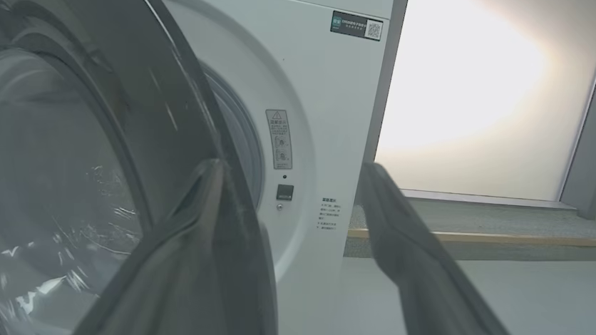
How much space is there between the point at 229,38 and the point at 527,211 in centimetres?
166.1

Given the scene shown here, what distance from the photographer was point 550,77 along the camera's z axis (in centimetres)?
142.4

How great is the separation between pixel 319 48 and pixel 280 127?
10.8cm

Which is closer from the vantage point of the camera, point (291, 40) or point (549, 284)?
point (291, 40)

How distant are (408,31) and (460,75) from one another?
28.7cm

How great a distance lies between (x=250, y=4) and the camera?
1.272 feet

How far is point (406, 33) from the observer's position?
1.347 metres

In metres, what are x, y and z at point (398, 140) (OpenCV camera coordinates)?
(0.423, -0.113, 1.509)

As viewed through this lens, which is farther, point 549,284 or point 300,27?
point 549,284

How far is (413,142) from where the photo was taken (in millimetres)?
1519

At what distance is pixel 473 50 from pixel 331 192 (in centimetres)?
122.6

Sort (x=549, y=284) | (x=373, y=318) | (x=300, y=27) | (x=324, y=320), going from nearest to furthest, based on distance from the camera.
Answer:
(x=300, y=27)
(x=324, y=320)
(x=373, y=318)
(x=549, y=284)

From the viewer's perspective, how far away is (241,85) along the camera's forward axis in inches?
16.50

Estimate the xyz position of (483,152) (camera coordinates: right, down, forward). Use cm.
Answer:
(80.4, -6.2, 154.0)

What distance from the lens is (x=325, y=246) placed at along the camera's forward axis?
0.498m

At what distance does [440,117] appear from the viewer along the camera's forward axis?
1483 mm

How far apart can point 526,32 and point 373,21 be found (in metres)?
1.302

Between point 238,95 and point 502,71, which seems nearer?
point 238,95

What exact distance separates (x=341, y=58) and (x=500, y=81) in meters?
1.293

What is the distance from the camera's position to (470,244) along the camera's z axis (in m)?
1.368

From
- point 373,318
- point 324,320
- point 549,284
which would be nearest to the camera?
point 324,320

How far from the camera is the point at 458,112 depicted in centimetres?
147.4

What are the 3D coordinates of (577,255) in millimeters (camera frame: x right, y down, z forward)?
(1100, 349, 1398)
